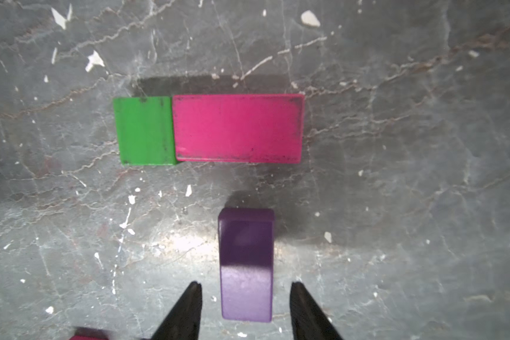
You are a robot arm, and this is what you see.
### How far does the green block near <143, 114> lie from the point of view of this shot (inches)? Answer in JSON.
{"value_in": 3.7}

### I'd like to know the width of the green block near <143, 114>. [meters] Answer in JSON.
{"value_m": 0.029}

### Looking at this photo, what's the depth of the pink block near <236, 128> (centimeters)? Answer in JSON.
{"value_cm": 9.1}

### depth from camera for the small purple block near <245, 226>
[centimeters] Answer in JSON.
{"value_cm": 9.8}

